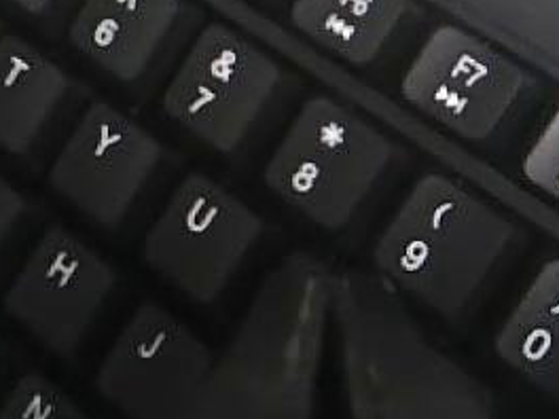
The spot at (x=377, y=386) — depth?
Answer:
9.0 centimetres
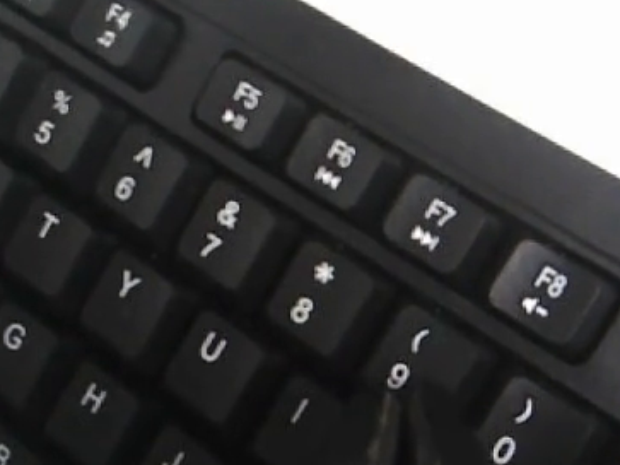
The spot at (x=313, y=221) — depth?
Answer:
13.5 centimetres
